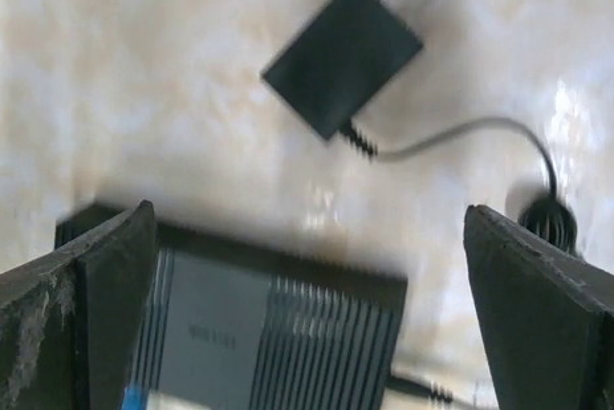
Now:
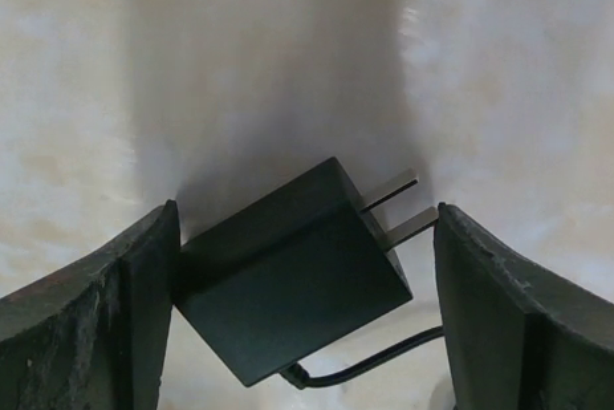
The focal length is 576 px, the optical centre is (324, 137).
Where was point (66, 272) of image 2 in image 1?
on the gripper
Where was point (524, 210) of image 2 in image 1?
[600, 41]
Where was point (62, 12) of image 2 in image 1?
out of view
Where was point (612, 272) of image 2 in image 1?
out of view
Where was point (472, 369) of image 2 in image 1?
on the gripper
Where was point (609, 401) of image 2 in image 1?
on the gripper
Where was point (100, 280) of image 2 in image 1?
on the gripper
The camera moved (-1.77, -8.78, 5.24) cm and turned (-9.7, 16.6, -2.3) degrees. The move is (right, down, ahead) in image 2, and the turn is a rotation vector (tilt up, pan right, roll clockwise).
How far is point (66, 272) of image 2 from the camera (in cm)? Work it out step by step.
In image 1: it moves with the camera, so can't triangulate
Depth ≈ 9.8 cm
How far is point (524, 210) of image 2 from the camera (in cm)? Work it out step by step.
In image 1: (600, 41)
Lens distortion: small
Without the rotation = (600, 41) rotated by (9.7, -16.6, 2.3) degrees = (427, -42)
Parallax in y = -42 − 210 = -252 px
Pixels from centre = -42 − 137 = -179 px
Depth = (focal length × move down − pixels from centre × move ahead) ÷ parallax = (576 × (-8.78) − (-179) × 5.24) ÷ (-252) = (-5057.28 − (-937.96)) ÷ (-252) = -4119.32 ÷ (-252) = 16.3 cm
